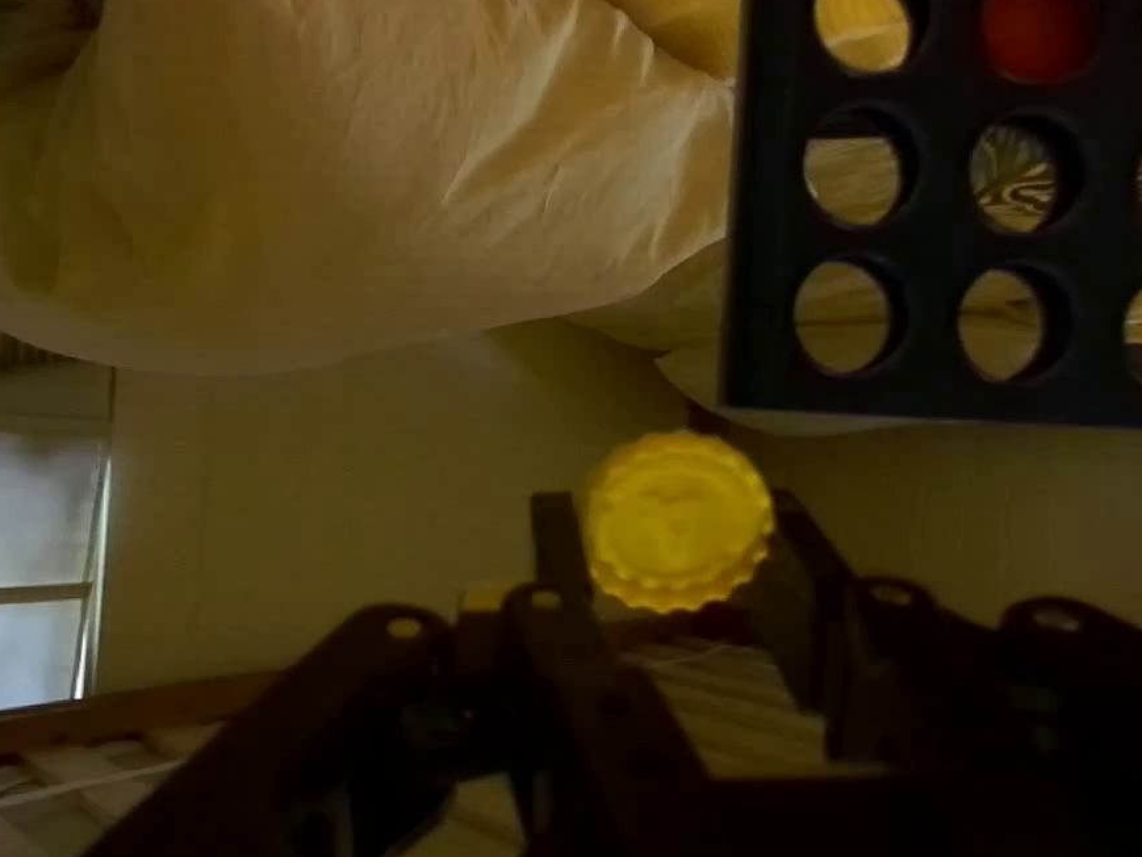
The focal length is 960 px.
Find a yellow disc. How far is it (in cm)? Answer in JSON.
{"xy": [677, 519], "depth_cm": 15.3}
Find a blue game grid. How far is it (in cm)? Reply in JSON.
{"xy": [1092, 251], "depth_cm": 20.4}
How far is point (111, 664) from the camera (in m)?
1.253
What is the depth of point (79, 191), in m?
0.487
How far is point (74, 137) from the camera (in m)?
0.489
